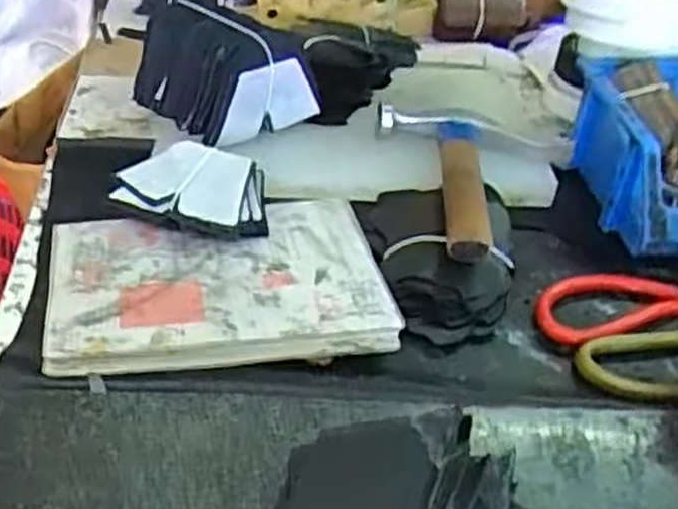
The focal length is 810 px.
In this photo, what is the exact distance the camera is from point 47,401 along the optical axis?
1.324ft

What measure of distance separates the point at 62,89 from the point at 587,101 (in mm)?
527

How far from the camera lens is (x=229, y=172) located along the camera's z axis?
0.54 m

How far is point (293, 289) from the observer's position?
0.49 metres

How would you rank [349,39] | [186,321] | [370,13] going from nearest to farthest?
1. [186,321]
2. [349,39]
3. [370,13]

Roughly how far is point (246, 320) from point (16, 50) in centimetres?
83.4

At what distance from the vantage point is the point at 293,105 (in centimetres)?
60.7

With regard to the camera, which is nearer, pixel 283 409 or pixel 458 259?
pixel 283 409

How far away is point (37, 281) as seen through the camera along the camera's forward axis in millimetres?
512

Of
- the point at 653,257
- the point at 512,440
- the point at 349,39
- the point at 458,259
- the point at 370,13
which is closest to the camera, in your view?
the point at 512,440

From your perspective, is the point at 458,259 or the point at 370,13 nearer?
the point at 458,259

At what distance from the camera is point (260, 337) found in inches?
17.82

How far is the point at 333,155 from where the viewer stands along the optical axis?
2.010 ft

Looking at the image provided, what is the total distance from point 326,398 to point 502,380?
0.11m

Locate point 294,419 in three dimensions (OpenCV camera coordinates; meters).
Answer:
(-0.023, 0.084, 0.409)

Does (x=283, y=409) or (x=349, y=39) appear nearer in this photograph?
(x=283, y=409)

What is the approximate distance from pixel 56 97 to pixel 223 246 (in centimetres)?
45.3

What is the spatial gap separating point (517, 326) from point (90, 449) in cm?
26.5

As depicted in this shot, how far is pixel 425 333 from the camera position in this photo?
0.49m

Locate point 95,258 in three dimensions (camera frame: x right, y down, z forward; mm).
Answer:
(-161, 2, 514)

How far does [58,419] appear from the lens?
395mm

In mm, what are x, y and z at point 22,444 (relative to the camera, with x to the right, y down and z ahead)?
(-157, 94, 377)

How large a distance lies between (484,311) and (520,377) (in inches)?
1.82
